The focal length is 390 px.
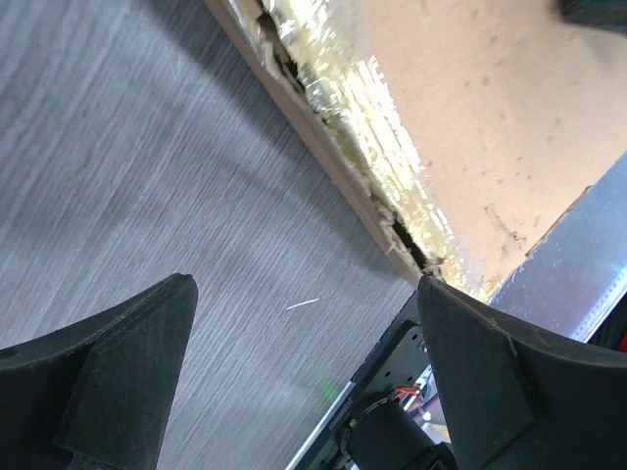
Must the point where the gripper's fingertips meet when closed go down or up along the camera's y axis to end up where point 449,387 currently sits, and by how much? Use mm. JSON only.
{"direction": "down", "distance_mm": 28}

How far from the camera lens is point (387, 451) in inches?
11.74

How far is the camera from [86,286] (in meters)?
0.17

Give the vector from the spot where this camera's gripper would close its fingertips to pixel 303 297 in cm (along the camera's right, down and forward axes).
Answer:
(-0.4, 2.0, 9.7)

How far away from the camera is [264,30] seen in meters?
0.10

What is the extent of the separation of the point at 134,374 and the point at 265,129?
121mm

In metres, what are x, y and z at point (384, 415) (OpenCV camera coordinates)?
(0.058, 0.148, 0.317)

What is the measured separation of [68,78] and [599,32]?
0.23 meters

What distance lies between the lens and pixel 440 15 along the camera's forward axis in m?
0.13

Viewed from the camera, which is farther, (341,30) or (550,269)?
(550,269)

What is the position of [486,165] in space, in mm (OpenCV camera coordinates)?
(84, -35, 186)

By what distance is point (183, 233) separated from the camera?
0.598 ft

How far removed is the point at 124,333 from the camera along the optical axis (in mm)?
93

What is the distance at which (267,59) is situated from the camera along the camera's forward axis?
11.0 centimetres

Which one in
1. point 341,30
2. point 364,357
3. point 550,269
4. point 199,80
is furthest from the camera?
point 550,269

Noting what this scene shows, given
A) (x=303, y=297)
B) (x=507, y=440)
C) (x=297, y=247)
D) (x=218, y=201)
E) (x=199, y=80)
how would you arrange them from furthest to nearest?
(x=303, y=297), (x=297, y=247), (x=218, y=201), (x=199, y=80), (x=507, y=440)

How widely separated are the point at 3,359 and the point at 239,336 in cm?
16.6

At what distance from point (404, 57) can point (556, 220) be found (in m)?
0.18

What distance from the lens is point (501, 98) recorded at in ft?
0.56

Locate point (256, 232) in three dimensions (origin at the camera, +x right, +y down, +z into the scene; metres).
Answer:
(-0.031, -0.002, 0.204)

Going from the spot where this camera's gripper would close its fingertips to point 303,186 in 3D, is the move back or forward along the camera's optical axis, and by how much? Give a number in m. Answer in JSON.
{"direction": "forward", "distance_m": 0.058}

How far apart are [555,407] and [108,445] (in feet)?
0.30

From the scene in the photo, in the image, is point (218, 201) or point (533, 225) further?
point (533, 225)

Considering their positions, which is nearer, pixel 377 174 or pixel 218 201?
pixel 377 174

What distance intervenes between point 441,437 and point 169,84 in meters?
0.44

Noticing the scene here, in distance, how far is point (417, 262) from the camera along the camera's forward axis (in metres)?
0.20

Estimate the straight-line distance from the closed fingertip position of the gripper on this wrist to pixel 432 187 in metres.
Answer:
0.07
